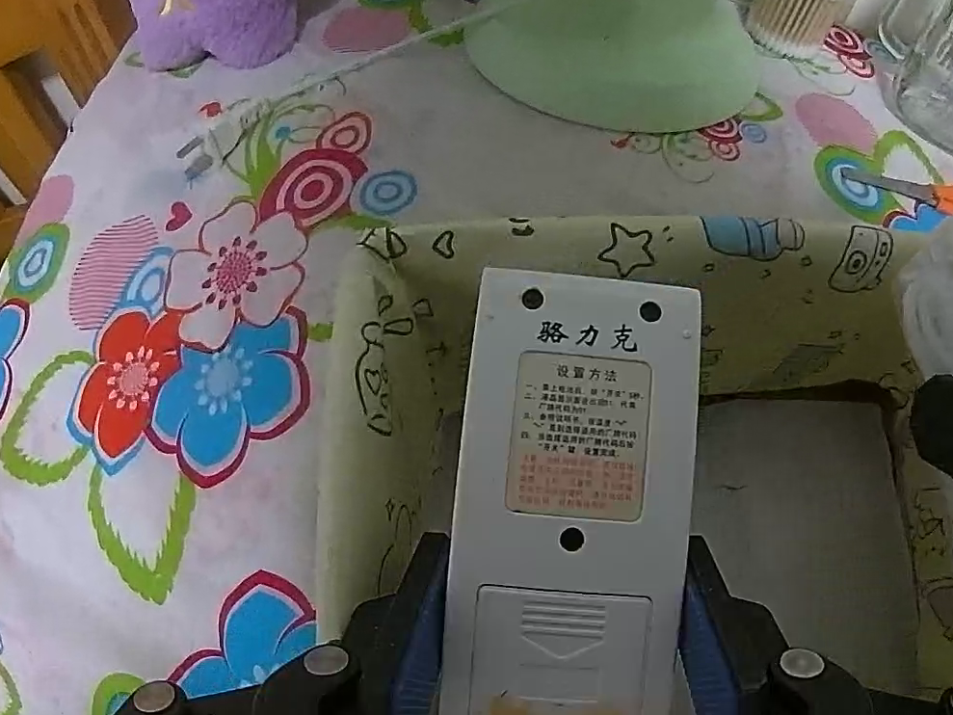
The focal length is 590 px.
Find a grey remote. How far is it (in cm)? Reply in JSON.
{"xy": [567, 552], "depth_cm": 10.3}
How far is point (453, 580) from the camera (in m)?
0.101
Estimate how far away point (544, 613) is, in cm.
10.1
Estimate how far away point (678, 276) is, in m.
0.140
